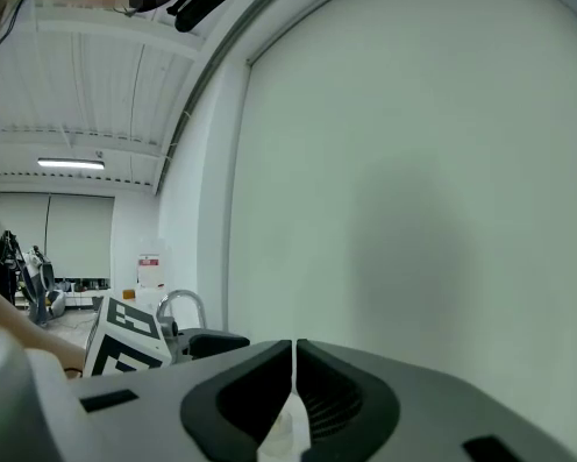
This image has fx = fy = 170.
Input: What's the camera's distance to the spot at x=318, y=305? Answer in a sentence.
Output: From the viewpoint of this photo, the spot at x=318, y=305 is 444 mm away.
Input: Give me the range from the camera to the spot at x=341, y=311. Answer in a sentence.
Output: The z-distance from the camera to the spot at x=341, y=311 is 392 mm.
Input: the spot at x=139, y=165 or the spot at x=311, y=108 nearer to camera
Answer in a sentence.
Output: Between the spot at x=139, y=165 and the spot at x=311, y=108, the one that comes first in depth is the spot at x=311, y=108.
Input: Can you tell how far the spot at x=321, y=187 is from the camera? Answer in a sentence.
Output: The spot at x=321, y=187 has a depth from the camera of 492 mm.
Input: For the log: distance between the spot at x=139, y=165 and the spot at x=317, y=96? Answer in a sentence.
Output: The distance from the spot at x=139, y=165 to the spot at x=317, y=96 is 3966 mm.
Input: How much distance separates the camera from the spot at x=317, y=96? Answer in a sentence.
Output: Relative to the camera, the spot at x=317, y=96 sits at a depth of 557 mm.
Input: How far would I have to move to get from the spot at x=321, y=187 to the spot at x=311, y=108 in a straight line? Answer in a sentence.
Output: The estimated distance from the spot at x=311, y=108 to the spot at x=321, y=187 is 320 mm.
